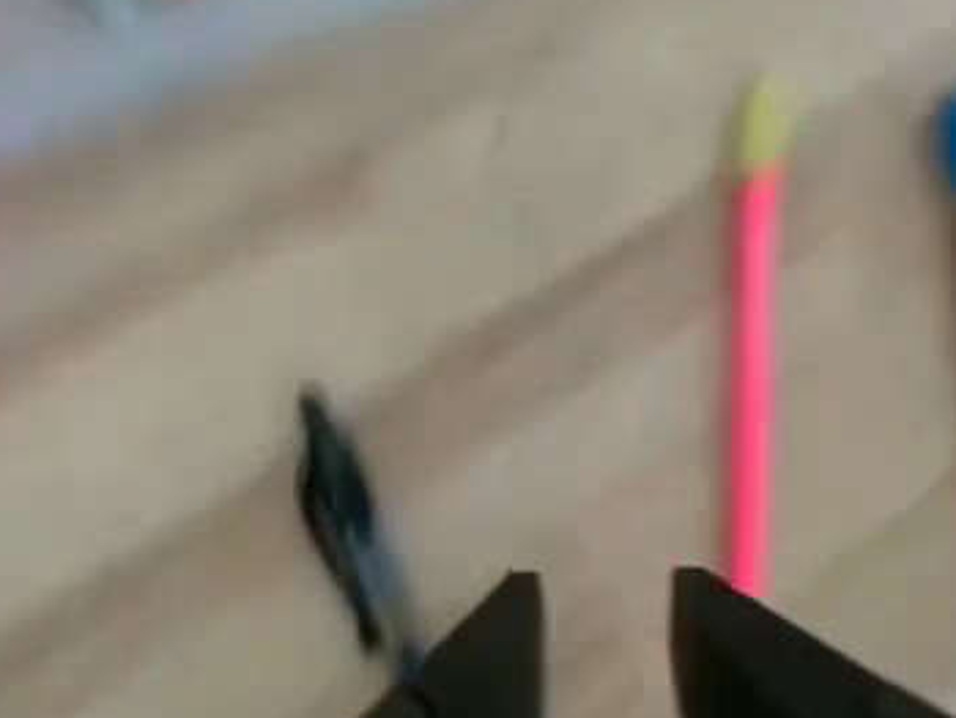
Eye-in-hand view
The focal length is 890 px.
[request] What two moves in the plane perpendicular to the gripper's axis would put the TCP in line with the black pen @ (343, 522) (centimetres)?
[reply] Go 4.6 cm left and 2.1 cm down.
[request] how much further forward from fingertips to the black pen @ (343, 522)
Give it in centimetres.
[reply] The black pen @ (343, 522) is 6.7 cm ahead.
